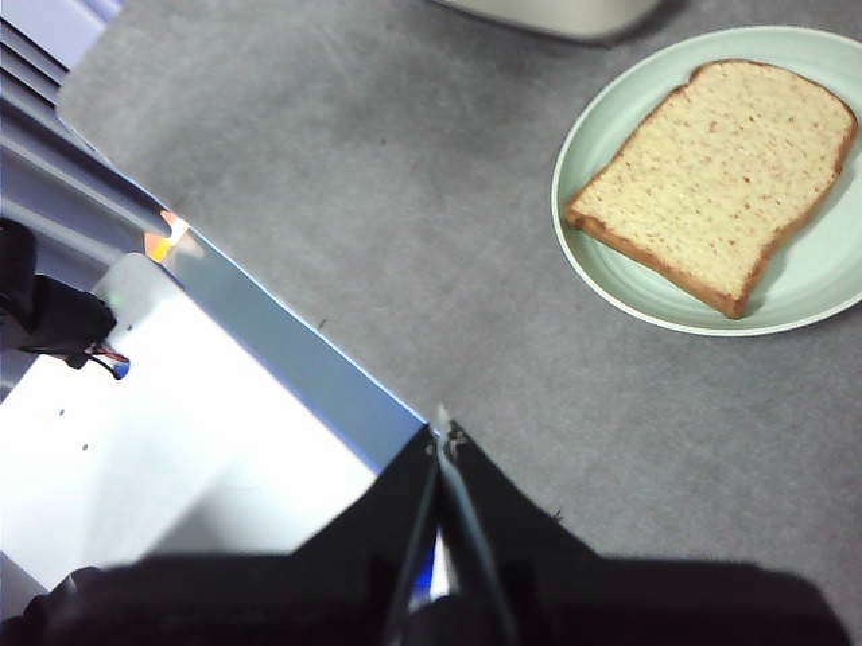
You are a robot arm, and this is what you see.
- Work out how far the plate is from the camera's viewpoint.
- 0.324 m, roughly.
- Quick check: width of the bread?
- Approximately 0.107 m.
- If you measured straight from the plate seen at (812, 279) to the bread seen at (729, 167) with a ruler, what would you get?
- My estimate is 0.076 m.
